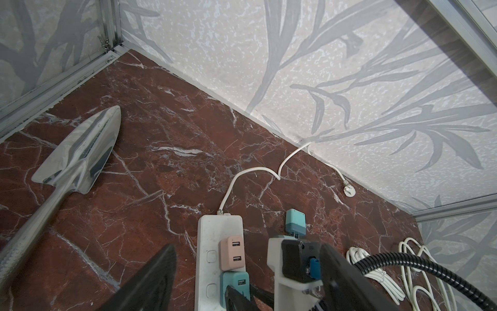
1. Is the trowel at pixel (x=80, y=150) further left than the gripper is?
yep
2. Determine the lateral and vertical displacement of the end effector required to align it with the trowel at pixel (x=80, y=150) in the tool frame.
It's 26.4 cm left and 3.1 cm down in the gripper's frame.
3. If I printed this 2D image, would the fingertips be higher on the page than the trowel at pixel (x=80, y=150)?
Nope.
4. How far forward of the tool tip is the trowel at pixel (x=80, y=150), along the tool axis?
Still 18.6 cm.
